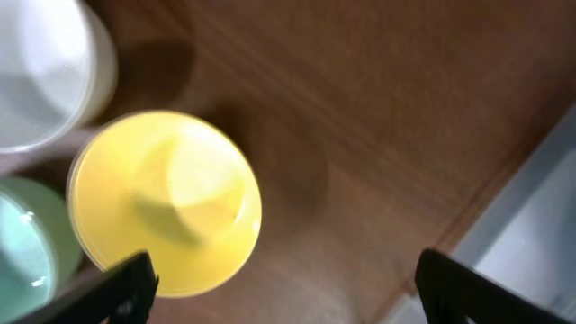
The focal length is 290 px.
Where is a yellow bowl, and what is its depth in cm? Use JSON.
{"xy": [165, 194], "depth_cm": 22.4}
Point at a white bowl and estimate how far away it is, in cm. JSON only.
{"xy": [58, 67], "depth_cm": 21.0}
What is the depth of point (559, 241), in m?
0.23
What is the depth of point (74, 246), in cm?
21.8
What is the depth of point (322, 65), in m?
0.21
